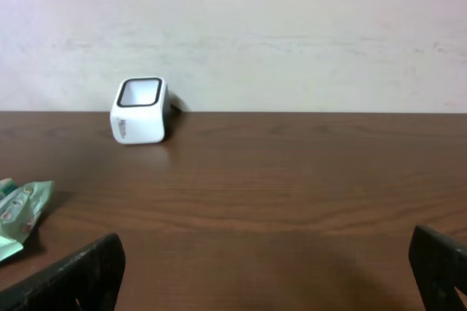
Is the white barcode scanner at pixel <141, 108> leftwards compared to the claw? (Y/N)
Y
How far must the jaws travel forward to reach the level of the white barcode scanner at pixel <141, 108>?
Measured along the approach axis, the fingertips are short of the white barcode scanner at pixel <141, 108> by 38.7 centimetres.
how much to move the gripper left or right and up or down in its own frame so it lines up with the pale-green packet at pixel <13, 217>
To center the pale-green packet at pixel <13, 217> on the tool axis, the gripper moves 26.9 centimetres left and 11.6 centimetres down.
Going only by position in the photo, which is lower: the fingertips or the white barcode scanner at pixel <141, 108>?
In the photo, the fingertips appear lower than the white barcode scanner at pixel <141, 108>.
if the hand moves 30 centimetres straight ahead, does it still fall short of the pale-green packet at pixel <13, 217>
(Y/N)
N
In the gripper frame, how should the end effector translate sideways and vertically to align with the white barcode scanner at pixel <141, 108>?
The in-plane displacement from the gripper axis to the white barcode scanner at pixel <141, 108> amounts to 20.4 centimetres left and 5.4 centimetres down.
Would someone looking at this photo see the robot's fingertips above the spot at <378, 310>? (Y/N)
Y.
